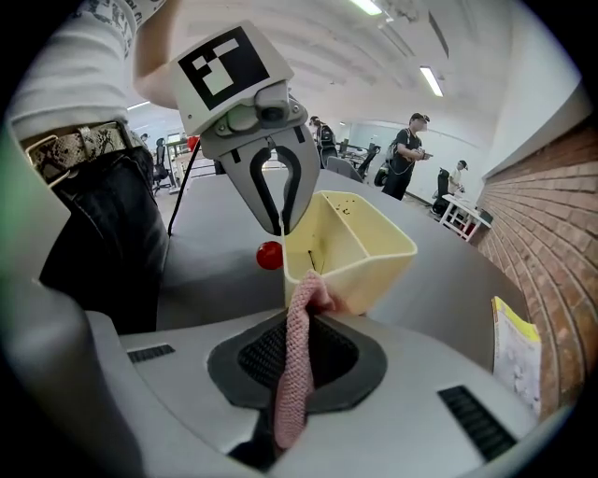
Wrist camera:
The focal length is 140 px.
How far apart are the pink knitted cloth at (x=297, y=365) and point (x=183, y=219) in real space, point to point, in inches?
About 14.6 in.
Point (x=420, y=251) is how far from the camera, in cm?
About 27.0 cm from the camera.
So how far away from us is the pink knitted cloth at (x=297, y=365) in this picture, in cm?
That's 7.1 cm.
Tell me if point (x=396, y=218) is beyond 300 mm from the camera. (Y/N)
Y
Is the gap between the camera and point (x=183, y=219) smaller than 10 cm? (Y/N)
N
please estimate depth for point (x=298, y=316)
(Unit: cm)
Close to 8.2 cm.
